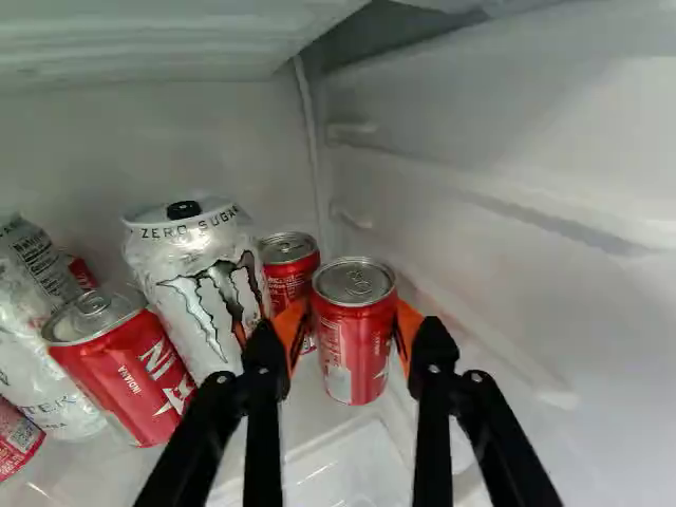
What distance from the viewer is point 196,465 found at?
0.090 metres

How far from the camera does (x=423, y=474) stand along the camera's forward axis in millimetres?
82

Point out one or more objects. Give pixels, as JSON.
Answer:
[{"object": "tall white can", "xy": [205, 286]}, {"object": "small upright red can", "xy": [357, 364]}, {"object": "tilted red can", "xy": [123, 371]}]

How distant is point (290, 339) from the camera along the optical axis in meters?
0.150

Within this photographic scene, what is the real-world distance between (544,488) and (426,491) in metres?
0.038

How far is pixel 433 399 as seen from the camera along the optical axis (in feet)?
0.358

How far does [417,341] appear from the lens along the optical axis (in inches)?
5.24

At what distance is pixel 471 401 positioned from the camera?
112 mm

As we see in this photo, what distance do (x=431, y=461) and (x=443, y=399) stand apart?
0.029 m

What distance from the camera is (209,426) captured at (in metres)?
0.101

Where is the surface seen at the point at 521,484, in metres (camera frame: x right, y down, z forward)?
(0.055, 0.070, 0.079)

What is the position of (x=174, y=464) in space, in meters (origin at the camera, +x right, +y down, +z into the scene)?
(-0.060, 0.068, 0.084)

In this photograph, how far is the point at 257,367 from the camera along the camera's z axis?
121 millimetres
